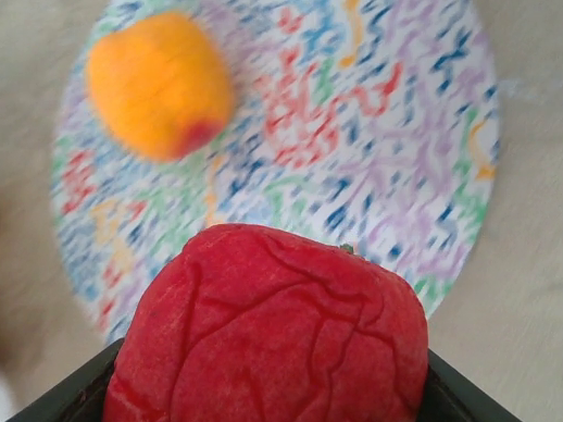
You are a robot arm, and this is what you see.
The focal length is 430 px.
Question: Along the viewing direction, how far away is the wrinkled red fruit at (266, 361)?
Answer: 6.8 cm.

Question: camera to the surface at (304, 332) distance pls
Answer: 7.1 cm.

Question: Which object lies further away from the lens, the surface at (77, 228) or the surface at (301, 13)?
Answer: The surface at (77, 228).

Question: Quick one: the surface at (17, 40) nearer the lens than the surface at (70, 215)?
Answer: No.

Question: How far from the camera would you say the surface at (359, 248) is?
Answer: 18.7 cm.

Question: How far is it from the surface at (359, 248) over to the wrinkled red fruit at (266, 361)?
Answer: 12.4 cm.

